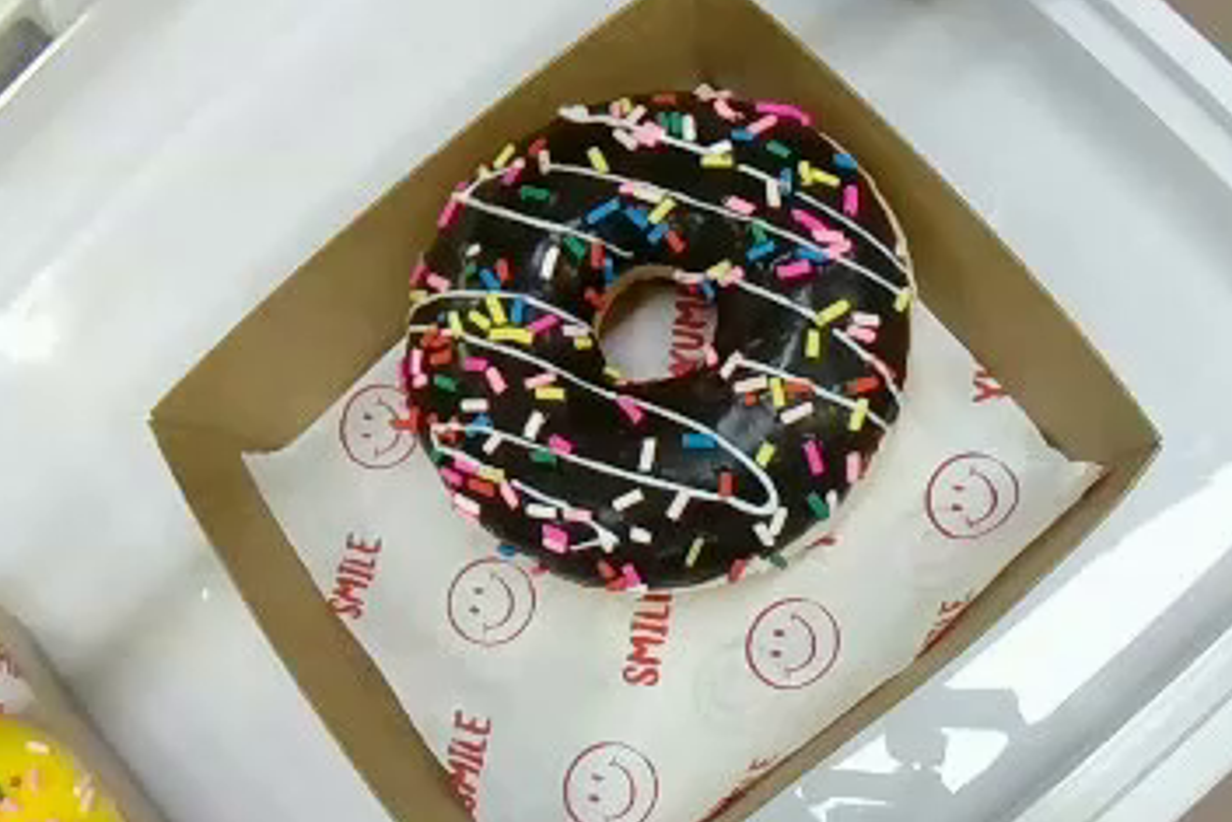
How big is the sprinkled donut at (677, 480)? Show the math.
True size ≈ 8.9 cm
Edges: (629, 590), (684, 93)
Size in pixels = √((684 − 629)² + (590 − 93)²) = 500 px
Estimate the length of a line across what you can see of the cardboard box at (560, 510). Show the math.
True size ≈ 14.8 cm
Edges: (316, 706), (952, 197)
Size in pixels = √((952 − 316)² + (706 − 197)²) = 815 px
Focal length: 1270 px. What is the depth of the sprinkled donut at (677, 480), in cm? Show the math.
Depth = focal length × true size ÷ size in pixels = 1270 × 8.9 ÷ 500 = 22.6 cm
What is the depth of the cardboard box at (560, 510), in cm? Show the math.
Depth = focal length × true size ÷ size in pixels = 1270 × 14.8 ÷ 815 = 23.1 cm
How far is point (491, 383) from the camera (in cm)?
21.7
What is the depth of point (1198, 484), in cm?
22.4
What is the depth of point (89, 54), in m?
0.28
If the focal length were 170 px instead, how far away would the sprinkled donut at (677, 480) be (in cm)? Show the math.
Depth = focal length × true size ÷ size in pixels = 170 × 8.9 ÷ 500 = 3.0 cm
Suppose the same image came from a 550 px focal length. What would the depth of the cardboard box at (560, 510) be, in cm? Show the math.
Depth = focal length × true size ÷ size in pixels = 550 × 14.8 ÷ 815 = 10.0 cm
